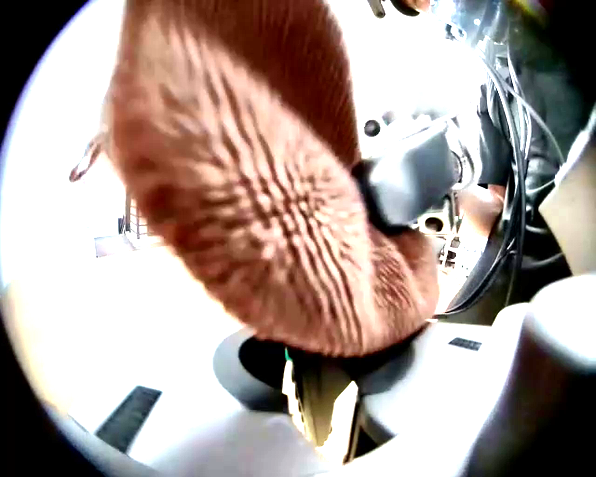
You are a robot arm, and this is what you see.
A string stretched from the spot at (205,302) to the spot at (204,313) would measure 4 cm.
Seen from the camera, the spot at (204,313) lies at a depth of 24 cm.
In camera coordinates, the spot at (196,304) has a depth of 25 cm.
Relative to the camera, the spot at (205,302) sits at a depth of 27 cm.
